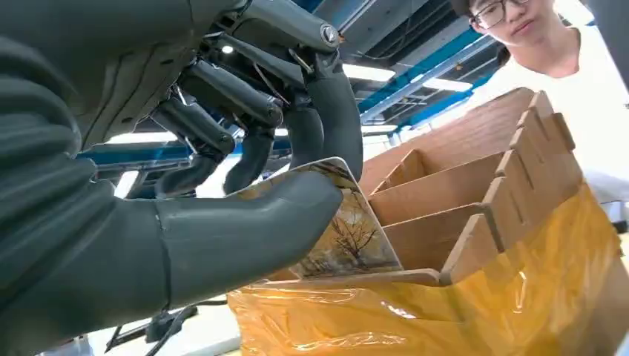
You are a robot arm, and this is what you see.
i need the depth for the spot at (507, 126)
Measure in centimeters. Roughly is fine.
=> 20 cm.
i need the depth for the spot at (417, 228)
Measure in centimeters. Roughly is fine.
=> 14 cm.
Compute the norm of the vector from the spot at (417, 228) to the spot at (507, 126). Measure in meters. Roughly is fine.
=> 0.11 m.
